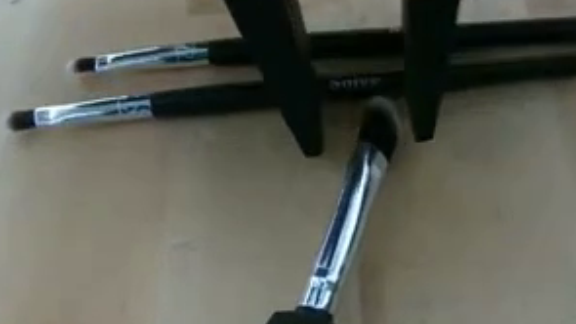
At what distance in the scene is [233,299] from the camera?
12.7 centimetres

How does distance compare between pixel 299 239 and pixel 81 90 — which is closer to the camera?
pixel 299 239

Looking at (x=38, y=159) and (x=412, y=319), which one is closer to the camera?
(x=412, y=319)

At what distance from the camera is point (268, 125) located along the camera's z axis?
15.4 cm

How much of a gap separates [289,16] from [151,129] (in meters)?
0.05

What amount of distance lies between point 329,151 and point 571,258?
5.6 cm

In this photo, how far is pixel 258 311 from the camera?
0.12 metres

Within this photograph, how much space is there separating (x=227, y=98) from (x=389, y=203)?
4.8 centimetres

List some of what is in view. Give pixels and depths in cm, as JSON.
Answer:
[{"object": "silver-ferruled brush", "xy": [344, 225], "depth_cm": 13.2}]

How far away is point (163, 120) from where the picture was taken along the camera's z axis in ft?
0.52

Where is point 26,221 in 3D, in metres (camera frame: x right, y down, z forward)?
(-0.061, 0.014, 0.143)

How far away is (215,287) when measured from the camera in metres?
0.13

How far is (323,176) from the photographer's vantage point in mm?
144

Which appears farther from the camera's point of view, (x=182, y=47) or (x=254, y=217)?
(x=182, y=47)

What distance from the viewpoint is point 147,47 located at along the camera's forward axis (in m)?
0.17

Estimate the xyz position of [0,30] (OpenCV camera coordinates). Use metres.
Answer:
(-0.084, -0.038, 0.185)

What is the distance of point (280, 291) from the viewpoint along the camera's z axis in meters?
0.13

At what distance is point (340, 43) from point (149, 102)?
50mm
